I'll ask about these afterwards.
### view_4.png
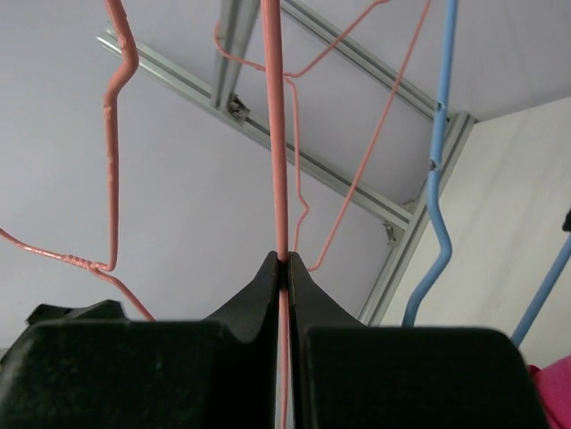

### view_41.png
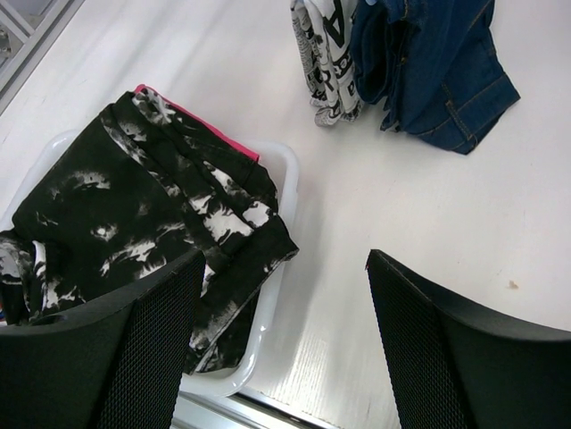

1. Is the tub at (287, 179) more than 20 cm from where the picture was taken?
Yep
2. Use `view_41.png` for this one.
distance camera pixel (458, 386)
7.2 cm
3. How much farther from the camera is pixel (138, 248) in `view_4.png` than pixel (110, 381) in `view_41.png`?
59.6 cm
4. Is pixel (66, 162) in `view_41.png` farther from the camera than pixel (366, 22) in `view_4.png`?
Nope
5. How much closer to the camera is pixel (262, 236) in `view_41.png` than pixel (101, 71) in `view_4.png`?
33.3 cm
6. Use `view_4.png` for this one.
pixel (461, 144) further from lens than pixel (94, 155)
Yep
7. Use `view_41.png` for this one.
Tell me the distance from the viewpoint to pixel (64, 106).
64.1 cm
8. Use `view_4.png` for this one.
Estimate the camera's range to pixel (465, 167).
73.7 cm
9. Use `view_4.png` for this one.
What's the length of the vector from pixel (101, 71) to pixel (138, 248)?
33.9 cm
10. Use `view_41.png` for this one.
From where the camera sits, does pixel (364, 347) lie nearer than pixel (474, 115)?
Yep
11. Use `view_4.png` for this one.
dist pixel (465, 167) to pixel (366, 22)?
36.2 cm
